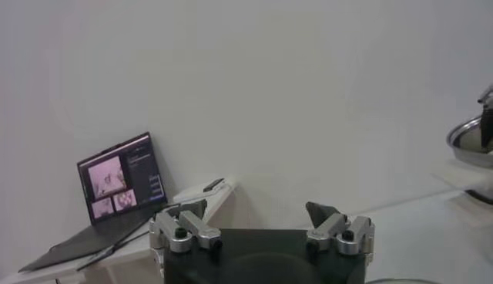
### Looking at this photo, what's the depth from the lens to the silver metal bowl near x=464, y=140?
43.3 centimeters

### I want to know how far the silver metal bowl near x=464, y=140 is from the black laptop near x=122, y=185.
95.2 centimeters

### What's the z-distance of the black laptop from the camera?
89.5 centimeters

